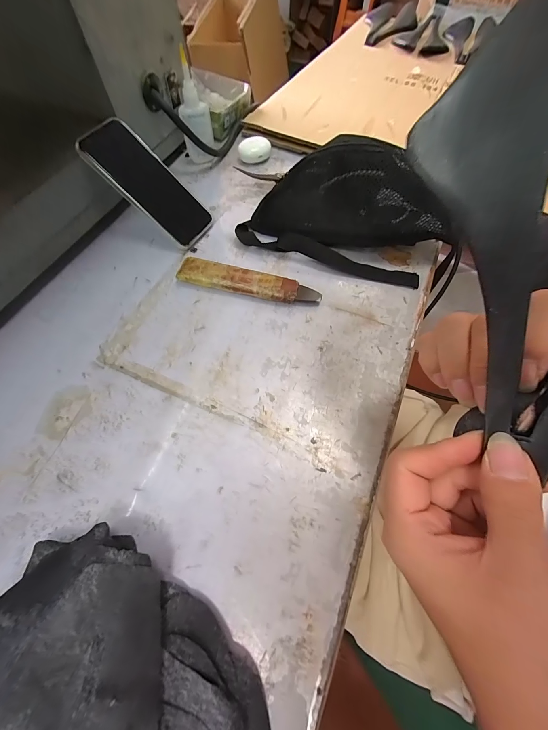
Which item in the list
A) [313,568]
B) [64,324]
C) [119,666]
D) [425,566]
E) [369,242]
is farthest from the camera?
[369,242]

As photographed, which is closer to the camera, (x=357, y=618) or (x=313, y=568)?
(x=313, y=568)

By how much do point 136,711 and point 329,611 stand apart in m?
0.14

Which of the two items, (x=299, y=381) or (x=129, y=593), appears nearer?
(x=129, y=593)

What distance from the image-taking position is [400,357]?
12.72 inches

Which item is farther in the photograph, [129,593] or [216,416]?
[216,416]

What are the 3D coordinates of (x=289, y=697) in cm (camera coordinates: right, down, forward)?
(1.1, 24.9, 20.3)

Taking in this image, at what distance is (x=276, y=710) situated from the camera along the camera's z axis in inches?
7.82

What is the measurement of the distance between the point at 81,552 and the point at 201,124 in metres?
0.58

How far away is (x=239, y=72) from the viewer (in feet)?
4.55

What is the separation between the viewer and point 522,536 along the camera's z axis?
129 millimetres

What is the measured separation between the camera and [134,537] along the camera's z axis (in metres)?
0.24

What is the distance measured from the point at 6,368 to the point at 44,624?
252 mm

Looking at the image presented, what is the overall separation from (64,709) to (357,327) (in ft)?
1.29

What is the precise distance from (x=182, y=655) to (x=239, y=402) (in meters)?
0.20

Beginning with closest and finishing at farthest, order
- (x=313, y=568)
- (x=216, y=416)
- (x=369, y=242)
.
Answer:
(x=313, y=568) < (x=216, y=416) < (x=369, y=242)

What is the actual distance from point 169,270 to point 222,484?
288mm

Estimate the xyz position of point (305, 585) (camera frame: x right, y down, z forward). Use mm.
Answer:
(27, 189, 233)

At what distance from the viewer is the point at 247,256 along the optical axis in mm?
392

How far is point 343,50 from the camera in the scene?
2.027 feet

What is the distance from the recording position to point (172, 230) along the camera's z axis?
37.3 cm

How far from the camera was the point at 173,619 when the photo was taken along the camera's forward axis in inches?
8.35

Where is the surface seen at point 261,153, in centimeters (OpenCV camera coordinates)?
(-2.2, -37.0, 47.4)
